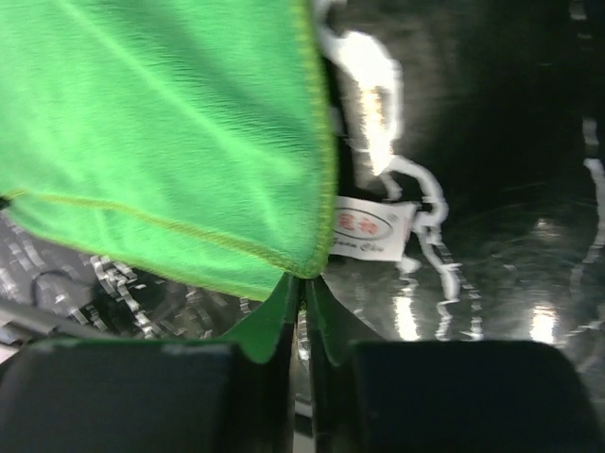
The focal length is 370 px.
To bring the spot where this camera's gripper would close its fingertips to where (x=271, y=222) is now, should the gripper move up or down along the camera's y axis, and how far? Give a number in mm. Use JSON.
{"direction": "up", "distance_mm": 23}

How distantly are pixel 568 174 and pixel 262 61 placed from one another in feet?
0.315

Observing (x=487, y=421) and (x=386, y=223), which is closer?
(x=487, y=421)

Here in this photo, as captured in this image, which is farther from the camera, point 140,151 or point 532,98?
point 140,151

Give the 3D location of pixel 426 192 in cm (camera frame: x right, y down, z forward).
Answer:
(3.8, -1.2, 11.7)

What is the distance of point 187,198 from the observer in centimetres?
17.6

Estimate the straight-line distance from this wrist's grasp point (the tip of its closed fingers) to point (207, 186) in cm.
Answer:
5.9

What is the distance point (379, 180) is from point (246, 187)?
5.8 cm

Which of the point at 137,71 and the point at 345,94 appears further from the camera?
the point at 137,71

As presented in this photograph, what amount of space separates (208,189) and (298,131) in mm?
57

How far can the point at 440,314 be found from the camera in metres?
0.138

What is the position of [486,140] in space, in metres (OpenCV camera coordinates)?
(0.049, -0.025, 0.101)

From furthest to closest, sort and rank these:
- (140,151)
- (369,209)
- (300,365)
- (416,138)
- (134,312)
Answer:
(134,312) > (300,365) > (140,151) > (369,209) > (416,138)

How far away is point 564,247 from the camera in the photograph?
10.4cm

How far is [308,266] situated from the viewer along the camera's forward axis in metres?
0.157

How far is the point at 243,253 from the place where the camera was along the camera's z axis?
176mm

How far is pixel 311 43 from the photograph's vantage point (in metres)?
0.108

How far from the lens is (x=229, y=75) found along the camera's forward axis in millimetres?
131

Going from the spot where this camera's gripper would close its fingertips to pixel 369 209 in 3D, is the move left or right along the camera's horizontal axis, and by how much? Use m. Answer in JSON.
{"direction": "right", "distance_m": 0.024}

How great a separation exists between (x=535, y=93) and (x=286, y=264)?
11.0cm

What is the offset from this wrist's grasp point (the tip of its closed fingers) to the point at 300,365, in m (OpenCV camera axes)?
(-0.002, 0.055, 0.055)

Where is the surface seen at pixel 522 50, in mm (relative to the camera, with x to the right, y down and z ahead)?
(51, -43, 87)

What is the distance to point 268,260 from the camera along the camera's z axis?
0.556ft

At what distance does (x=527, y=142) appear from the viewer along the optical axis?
0.096 metres

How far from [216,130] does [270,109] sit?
27 mm

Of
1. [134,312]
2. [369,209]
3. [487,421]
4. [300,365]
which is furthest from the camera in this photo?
[134,312]

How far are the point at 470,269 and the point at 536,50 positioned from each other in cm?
6.6
